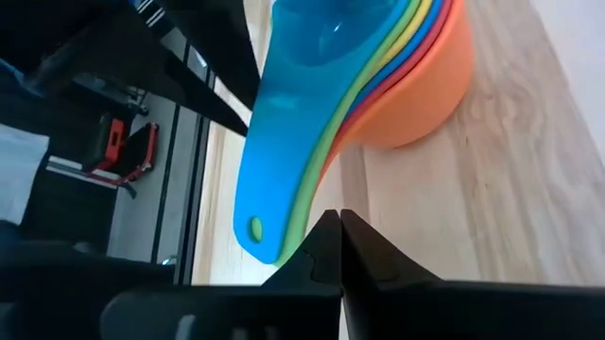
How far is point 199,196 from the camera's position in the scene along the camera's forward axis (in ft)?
0.773

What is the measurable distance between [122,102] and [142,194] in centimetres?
81.8

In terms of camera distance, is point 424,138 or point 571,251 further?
point 424,138

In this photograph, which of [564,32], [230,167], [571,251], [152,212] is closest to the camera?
[571,251]

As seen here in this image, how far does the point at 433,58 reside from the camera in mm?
111

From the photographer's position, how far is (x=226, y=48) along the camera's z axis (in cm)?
12.0

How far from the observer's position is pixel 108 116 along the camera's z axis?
83.72 inches

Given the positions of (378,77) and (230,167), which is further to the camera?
(230,167)

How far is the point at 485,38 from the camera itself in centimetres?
14.1

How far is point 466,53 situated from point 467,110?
2.5 centimetres

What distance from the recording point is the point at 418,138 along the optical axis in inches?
5.63

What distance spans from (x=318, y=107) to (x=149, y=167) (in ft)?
6.947

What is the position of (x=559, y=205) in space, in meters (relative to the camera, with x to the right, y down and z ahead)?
(0.089, 0.012, 0.107)

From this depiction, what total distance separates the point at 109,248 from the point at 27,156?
27.77 inches

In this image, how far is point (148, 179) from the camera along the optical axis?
1929mm

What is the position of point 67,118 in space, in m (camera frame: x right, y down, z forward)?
(-1.551, -0.350, 1.957)

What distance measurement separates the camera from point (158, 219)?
1699 mm

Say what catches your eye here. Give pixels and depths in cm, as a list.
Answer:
- green handle (295, 224): 11.6 cm
